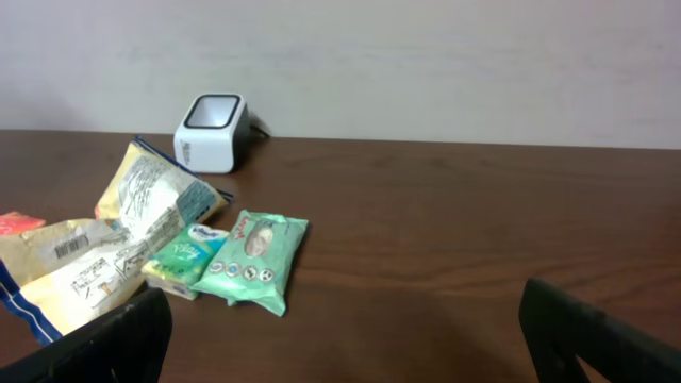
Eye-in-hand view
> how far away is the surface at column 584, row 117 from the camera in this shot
I'd estimate 56 cm.
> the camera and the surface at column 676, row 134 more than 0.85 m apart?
No.
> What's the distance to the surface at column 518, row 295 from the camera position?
Close to 31 cm.
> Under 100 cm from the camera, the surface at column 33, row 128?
Yes.
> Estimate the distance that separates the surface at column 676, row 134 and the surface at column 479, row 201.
I'd say 41 cm.
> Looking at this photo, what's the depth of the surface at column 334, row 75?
56 cm, roughly.
